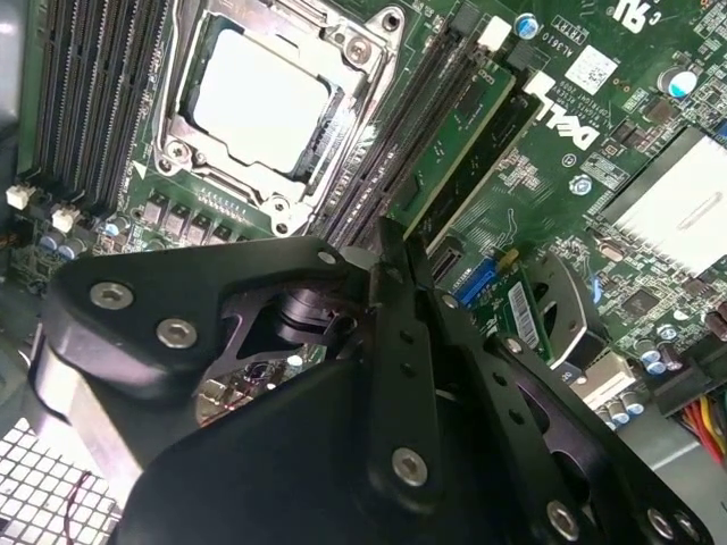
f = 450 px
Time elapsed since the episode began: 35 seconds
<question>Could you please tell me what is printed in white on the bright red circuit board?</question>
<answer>The board is green; it says DELL.</answer>
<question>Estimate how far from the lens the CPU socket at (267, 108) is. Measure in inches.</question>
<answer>Approximately 6.5 in.</answer>
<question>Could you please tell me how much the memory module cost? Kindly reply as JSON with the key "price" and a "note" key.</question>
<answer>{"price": null, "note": "The price can't be determined from the photo."}</answer>
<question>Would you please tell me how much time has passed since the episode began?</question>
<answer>35 seconds have passed since the episode began.</answer>
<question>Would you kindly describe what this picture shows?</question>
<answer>A black robotic gripper is positioned over a computer's circuit board, with memory slots, a metal-framed processor area and various electronic components in view.</answer>
